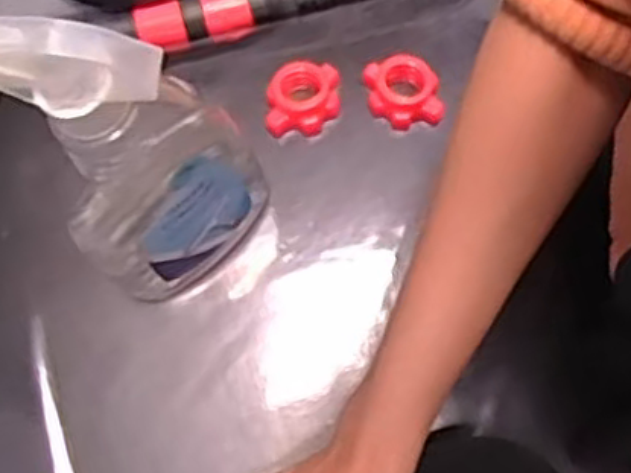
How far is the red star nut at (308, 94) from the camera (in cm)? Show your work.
Endpoints: (305, 60), (305, 137)
Physical span ≈ 4.5 cm
Span in the image = 137 - 60 = 77 px
Focal length ≈ 940 px
Distance = focal length * physical span / span in the image = 940 * 4.5 / 77 = 54.9 cm
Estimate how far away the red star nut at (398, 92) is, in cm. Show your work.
Endpoints: (362, 83), (440, 83)
Physical span ≈ 4.6 cm
Span in the image = 440 - 362 = 78 px
Distance = focal length * physical span / span in the image = 940 * 4.6 / 78 = 55.4 cm
